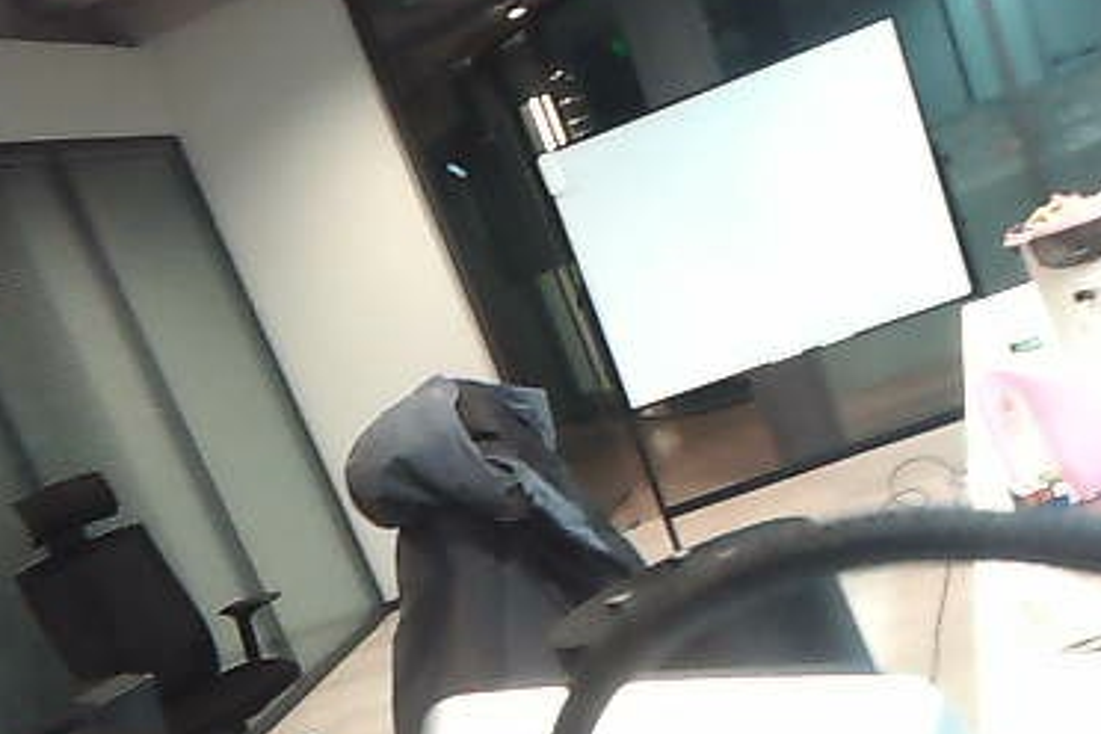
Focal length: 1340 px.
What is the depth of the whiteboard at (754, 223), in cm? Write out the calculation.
Physical span ≈ 118.9 cm
Opposite edges: (589, 287), (931, 155)
Span in the image = √((931 - 589)² + (287 - 155)²) = 367 px
Depth = focal length · physical span / span in the image = 1340 · 118.9 / 367 = 434.1 cm
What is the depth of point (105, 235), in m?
5.133
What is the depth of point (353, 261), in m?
5.714
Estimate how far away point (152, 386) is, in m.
5.136
